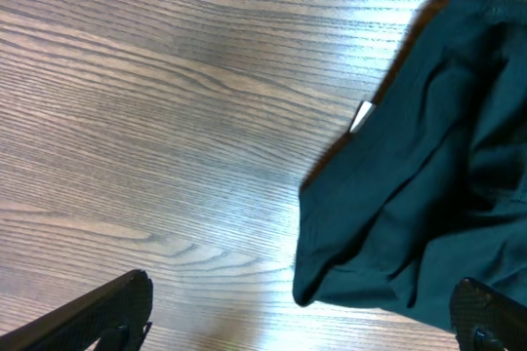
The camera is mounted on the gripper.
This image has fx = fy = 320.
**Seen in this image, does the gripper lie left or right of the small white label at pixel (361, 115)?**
left

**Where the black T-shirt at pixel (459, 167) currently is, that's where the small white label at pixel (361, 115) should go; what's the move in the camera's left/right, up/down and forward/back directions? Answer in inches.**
2.9 right / 1.6 down / 0.0 back

